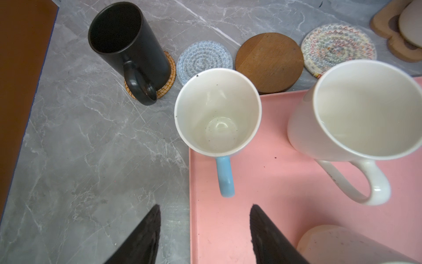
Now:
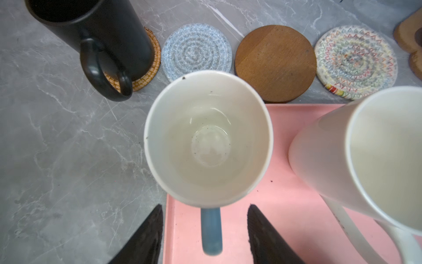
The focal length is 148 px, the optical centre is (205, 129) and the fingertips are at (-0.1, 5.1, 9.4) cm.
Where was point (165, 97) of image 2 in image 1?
[184, 92]
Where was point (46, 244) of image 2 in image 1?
[97, 224]
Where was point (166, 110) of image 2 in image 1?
[185, 104]
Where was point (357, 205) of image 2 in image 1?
[337, 154]
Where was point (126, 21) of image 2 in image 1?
[152, 46]
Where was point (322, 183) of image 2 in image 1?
[313, 148]
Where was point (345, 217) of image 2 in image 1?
[336, 172]
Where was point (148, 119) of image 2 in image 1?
[175, 111]
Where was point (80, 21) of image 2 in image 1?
[126, 49]
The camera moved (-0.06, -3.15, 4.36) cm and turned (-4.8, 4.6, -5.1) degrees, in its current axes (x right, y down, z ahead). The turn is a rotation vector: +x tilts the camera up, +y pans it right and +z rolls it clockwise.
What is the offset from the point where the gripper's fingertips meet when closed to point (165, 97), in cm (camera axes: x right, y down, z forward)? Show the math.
Same point in image 1: (184, 92)
Lens distortion: small
Without the rotation = (184, 92) rotated by (4.8, -4.6, 5.1) degrees = (175, 76)
Disparity in y = 76 - 97 = -21 px
Pixels from centre = 76 - 129 = -53 px
Depth = (focal length * move down - pixels from centre * move ahead) / disparity = (148 * (-3.15) - (-53) * 4.36) / (-21) = (-466.2 - (-231.08)) / (-21) = -235.12 / (-21) = 11.2 cm
Right of the camera ≈ -3.1 cm
Down from the camera ≈ -2.2 cm
From the fingertips = (right, down, depth) - fingertips = (-3.1, -2.2, 11.2) - (-0.1, 5.1, 9.4) = (-3.0, -7.3, 1.8) cm
If I closed now, would that point be between the fingertips? no
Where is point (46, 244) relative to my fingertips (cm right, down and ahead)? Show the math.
Same point in image 1: (97, 224)
Lens distortion: small
Without the rotation = (97, 224) rotated by (4.8, -4.6, 5.1) degrees = (76, 202)
Disparity in y = 202 - 244 = -42 px
Pixels from centre = 202 - 129 = 73 px
Depth = (focal length * move down - pixels from centre * move ahead) / disparity = (148 * (-3.15) - 73 * 4.36) / (-42) = (-466.2 - 318.28) / (-42) = -784.48 / (-42) = 18.7 cm
Right of the camera ≈ -20.1 cm
Down from the camera ≈ 13.6 cm
From the fingertips = (right, down, depth) - fingertips = (-20.1, 13.6, 18.7) - (-0.1, 5.1, 9.4) = (-20.0, 8.5, 9.3) cm
If I closed now, would that point be between the fingertips? no
